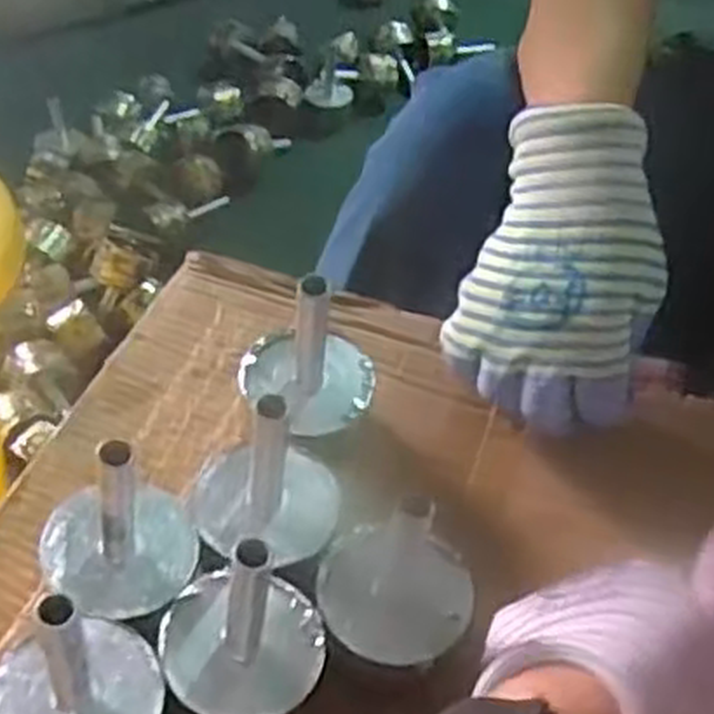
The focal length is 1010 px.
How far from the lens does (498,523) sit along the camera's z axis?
0.470 m

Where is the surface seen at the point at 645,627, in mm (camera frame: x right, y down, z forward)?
(96, 91, 342)

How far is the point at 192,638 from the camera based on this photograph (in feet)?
1.240

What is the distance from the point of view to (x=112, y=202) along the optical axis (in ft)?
3.688

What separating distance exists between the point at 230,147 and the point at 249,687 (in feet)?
2.982

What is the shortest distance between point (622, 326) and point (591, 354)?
1.8 centimetres

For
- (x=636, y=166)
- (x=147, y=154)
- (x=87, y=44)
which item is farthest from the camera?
(x=87, y=44)

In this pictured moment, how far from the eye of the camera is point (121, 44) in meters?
1.438

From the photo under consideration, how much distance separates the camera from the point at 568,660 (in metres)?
0.335

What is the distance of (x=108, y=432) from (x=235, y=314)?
0.101 metres

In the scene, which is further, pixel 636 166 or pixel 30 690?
pixel 636 166

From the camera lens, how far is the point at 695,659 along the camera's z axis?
13.36 inches

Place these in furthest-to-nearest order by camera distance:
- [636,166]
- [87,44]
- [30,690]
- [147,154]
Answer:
[87,44] → [147,154] → [636,166] → [30,690]

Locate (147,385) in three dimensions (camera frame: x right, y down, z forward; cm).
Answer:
(-10.5, 1.4, 50.0)

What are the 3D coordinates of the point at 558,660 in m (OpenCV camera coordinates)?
(0.067, 0.101, 0.338)

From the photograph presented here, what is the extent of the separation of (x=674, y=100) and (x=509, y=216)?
0.358 meters

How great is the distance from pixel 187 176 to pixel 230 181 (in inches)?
2.21

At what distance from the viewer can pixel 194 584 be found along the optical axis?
39.6cm

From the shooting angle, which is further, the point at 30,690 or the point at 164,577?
the point at 164,577

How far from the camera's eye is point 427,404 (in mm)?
511

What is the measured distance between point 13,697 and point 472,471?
0.233 m

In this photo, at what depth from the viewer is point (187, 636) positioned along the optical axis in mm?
379

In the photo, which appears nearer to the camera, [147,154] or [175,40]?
[147,154]
